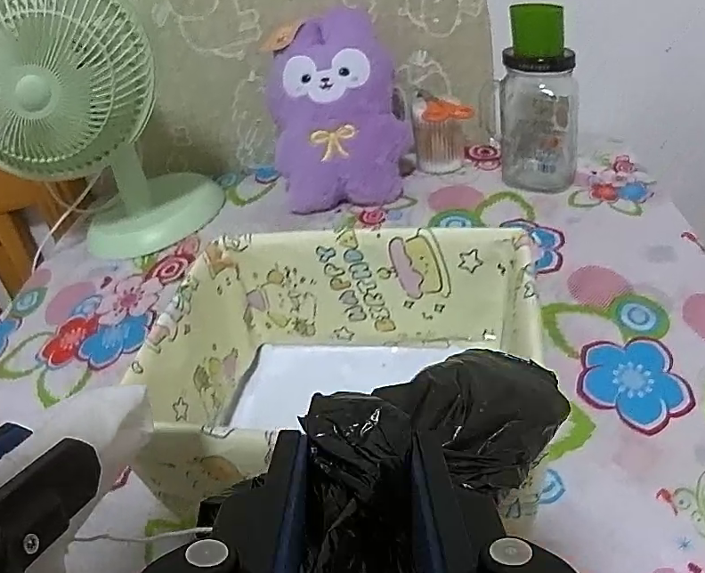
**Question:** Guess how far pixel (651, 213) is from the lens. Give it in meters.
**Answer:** Roughly 0.472 m.

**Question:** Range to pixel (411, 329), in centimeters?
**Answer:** Roughly 34.5 cm.

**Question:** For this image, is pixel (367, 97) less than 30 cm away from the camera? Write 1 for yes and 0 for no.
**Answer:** 0

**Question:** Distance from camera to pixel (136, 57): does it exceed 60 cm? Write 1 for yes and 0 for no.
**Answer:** 0

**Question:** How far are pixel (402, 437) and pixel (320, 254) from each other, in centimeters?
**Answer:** ~21.9 cm

